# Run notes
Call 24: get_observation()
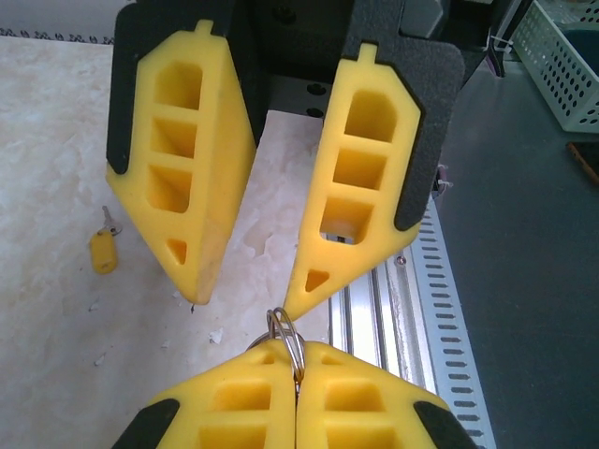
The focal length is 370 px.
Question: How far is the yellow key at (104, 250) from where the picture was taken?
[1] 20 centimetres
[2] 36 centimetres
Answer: 2

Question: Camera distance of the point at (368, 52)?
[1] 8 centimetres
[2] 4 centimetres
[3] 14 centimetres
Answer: 1

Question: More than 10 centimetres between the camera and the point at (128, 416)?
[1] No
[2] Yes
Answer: 2

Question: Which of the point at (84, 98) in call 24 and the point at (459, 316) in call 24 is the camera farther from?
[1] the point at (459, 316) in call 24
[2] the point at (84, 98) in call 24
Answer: 2

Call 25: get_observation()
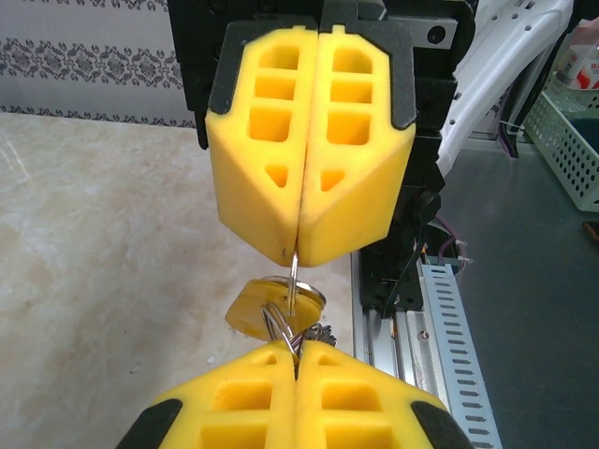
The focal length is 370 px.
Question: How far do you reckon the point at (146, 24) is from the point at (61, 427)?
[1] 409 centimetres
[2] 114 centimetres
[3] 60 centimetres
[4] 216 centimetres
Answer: 3

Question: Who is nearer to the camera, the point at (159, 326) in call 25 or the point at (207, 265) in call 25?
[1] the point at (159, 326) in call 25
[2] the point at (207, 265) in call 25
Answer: 1

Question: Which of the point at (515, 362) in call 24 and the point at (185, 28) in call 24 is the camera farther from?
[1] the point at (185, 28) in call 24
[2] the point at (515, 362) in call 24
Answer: 2

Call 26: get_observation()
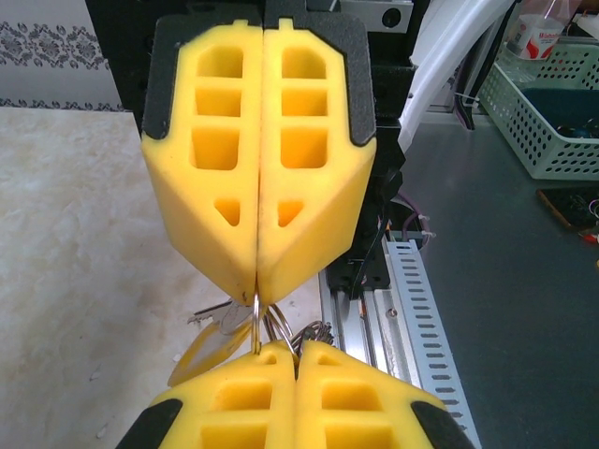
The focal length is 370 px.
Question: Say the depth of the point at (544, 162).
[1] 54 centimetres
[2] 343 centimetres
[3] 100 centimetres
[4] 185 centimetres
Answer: 1

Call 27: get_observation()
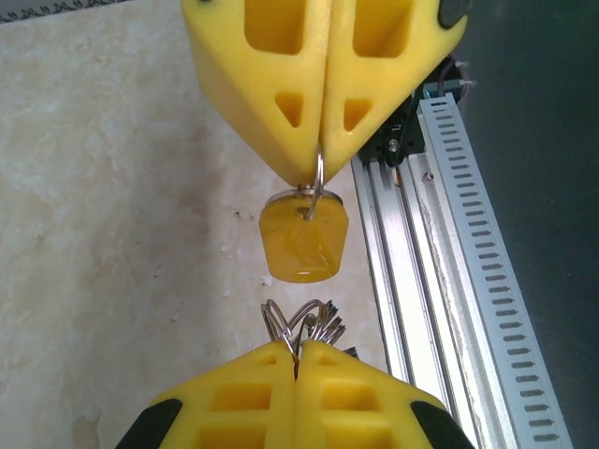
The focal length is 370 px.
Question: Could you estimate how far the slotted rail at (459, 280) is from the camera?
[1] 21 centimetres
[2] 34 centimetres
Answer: 2

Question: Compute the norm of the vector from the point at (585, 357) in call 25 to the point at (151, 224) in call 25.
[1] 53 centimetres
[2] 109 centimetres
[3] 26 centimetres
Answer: 1

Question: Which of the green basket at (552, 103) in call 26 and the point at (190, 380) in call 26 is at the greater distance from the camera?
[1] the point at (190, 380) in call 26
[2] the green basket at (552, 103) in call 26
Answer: 2

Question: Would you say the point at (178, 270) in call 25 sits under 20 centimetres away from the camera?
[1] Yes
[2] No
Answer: 2

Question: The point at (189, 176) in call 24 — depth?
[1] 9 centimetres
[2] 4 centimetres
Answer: 1

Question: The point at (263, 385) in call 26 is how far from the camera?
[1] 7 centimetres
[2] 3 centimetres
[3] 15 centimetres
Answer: 1

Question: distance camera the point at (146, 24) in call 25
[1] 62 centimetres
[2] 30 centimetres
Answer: 1

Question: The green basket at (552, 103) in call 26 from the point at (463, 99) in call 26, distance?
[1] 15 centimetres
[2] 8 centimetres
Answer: 1

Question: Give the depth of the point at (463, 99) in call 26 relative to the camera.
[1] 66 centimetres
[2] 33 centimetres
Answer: 1

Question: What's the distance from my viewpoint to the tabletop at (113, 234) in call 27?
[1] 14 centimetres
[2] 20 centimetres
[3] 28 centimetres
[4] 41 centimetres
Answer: 4

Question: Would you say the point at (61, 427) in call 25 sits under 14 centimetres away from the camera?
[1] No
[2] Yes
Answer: 1

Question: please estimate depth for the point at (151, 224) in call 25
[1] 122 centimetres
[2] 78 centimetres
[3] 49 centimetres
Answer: 3

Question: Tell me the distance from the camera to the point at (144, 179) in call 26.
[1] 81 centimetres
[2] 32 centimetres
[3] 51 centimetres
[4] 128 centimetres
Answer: 3

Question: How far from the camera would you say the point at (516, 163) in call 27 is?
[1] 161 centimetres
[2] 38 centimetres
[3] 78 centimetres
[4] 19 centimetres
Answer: 2

